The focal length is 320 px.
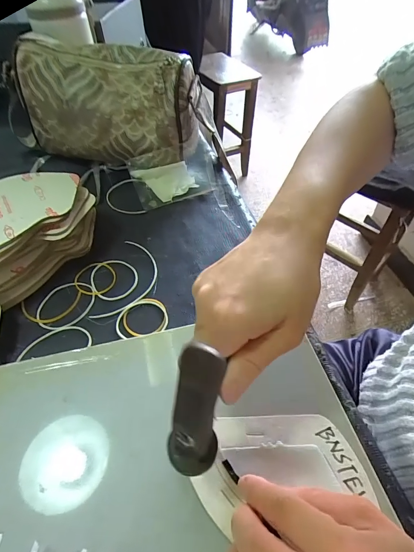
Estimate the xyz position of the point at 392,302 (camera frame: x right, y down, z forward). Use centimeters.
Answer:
(70.0, 10.0, 120.1)

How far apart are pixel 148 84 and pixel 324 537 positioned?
1.536 feet

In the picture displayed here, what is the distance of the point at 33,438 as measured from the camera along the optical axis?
9.37 inches

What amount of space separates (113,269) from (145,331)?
93 mm

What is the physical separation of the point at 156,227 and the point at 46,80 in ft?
0.760

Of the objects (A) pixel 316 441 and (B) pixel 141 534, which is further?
(A) pixel 316 441

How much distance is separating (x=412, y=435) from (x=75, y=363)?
0.906 ft

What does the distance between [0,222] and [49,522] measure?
0.868 ft

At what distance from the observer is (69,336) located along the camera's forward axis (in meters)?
0.312

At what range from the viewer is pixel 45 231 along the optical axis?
0.331 metres

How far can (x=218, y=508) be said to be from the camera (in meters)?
0.209

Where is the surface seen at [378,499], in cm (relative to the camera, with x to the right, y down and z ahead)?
(11.3, 14.7, 21.0)

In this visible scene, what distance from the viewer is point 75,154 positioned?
0.459 metres

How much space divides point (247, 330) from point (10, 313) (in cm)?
27.1

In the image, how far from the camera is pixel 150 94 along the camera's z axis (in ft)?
1.337

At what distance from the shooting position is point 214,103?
152.7cm

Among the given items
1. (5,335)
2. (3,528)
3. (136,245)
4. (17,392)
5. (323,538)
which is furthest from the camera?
(136,245)

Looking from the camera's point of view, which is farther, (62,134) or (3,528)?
(62,134)

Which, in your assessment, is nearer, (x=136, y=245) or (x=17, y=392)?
(x=17, y=392)

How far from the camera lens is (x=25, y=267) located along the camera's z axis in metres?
0.329

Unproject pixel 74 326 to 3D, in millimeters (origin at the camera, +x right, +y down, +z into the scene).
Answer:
(-133, 50, 321)

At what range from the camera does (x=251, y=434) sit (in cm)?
23.5

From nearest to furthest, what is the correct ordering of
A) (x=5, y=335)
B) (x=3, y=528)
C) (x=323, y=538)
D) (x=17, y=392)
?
(x=323, y=538) < (x=3, y=528) < (x=17, y=392) < (x=5, y=335)
